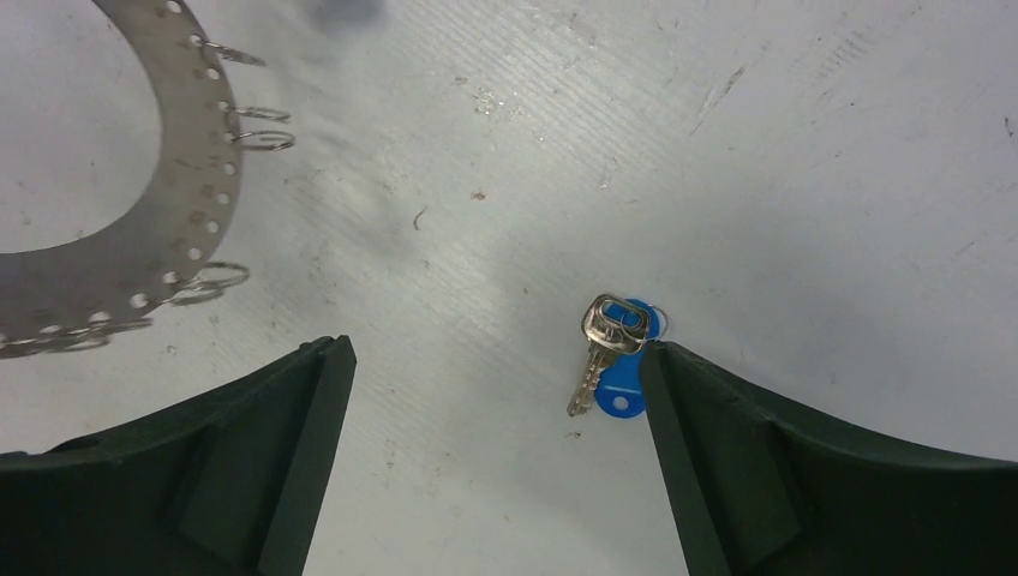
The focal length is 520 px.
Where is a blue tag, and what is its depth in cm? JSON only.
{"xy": [620, 390], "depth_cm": 21.0}
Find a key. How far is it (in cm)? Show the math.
Location: (616, 336)
Edge pixels: (587, 410), (624, 300)
Apparent size = sqrt((624 - 587)^2 + (410 - 300)^2) = 116 px
Real size ≈ 4.9 cm
Distance from the camera = focal length * real size / apparent size = 520 * 4.9 / 116 = 22.0 cm
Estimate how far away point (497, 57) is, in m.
0.201
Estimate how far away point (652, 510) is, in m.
0.217
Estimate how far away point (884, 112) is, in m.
0.172
